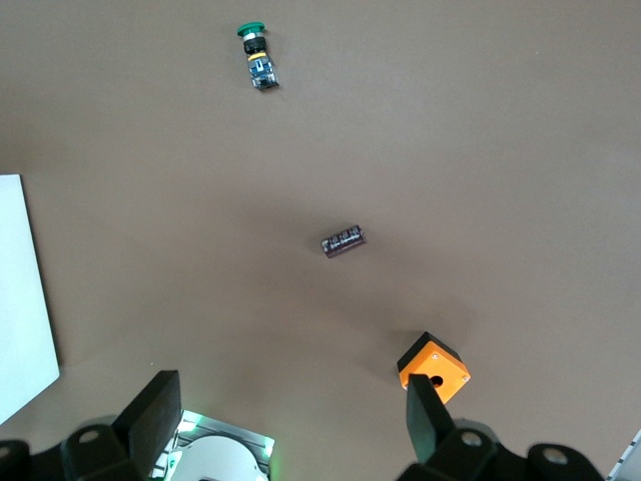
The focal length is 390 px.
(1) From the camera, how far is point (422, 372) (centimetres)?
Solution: 58.8 centimetres.
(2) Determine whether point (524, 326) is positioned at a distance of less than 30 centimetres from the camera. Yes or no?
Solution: No.
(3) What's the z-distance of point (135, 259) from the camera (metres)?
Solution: 0.624 metres.
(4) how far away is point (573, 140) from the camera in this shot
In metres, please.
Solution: 0.545 metres.
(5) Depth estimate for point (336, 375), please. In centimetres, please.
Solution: 65.9 centimetres.
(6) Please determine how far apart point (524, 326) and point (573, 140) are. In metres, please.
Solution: 0.291 metres.
